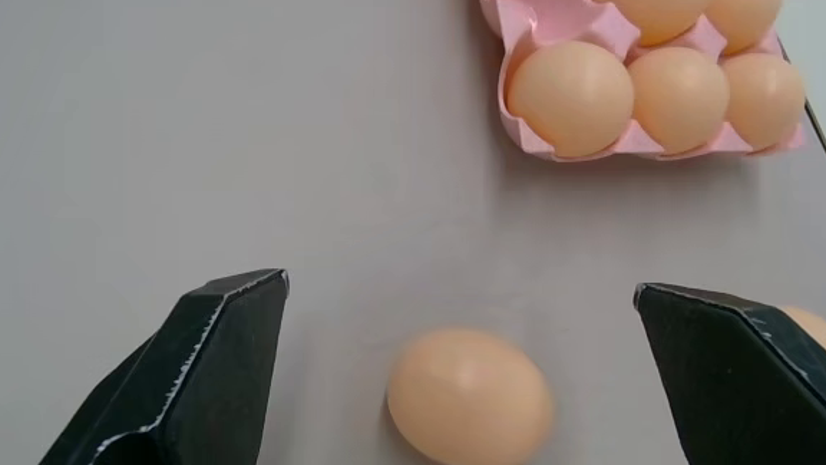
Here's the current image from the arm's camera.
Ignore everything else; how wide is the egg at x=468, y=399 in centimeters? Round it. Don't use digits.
four centimetres
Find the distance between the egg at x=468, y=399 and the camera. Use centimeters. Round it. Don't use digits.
fourteen centimetres
